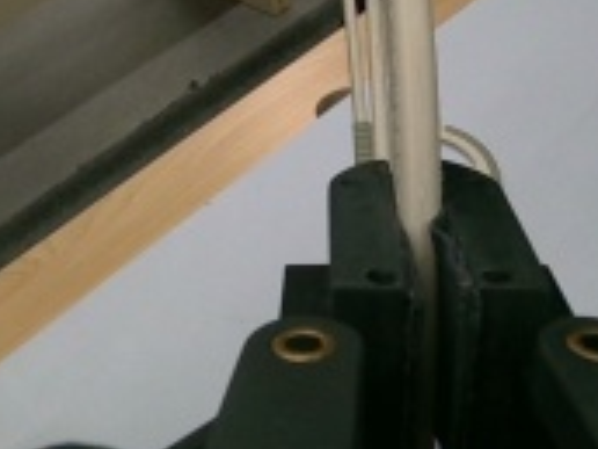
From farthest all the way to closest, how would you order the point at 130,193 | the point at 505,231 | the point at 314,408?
the point at 130,193, the point at 505,231, the point at 314,408

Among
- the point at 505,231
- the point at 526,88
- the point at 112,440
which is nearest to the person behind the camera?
the point at 505,231

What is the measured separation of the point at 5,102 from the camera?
1.802 m

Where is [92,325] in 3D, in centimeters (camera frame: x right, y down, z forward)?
(-12.5, 6.1, 46.9)

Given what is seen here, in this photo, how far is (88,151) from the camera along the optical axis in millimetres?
1598

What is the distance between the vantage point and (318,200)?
500mm

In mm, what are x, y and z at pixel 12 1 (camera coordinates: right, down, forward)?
(-536, -418, 1412)

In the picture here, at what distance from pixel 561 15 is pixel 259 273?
0.324m

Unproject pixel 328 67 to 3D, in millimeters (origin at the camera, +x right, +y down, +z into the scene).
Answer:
(25, -132, 629)

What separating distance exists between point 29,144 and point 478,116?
53.04 inches

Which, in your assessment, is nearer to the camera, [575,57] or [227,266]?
[227,266]

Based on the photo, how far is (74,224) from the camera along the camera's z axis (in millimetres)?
566

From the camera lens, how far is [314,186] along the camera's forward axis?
51.0 centimetres

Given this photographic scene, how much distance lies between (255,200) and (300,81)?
155 millimetres

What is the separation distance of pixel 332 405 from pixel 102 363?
0.405 metres

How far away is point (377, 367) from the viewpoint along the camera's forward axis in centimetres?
8.1

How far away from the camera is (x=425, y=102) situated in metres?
0.090

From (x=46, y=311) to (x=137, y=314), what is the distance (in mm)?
82

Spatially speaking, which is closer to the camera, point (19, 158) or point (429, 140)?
point (429, 140)

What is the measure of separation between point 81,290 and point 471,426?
0.466 m

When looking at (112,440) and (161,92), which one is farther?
(161,92)

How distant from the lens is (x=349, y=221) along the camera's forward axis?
9.3 centimetres

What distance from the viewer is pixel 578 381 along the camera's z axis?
0.067m
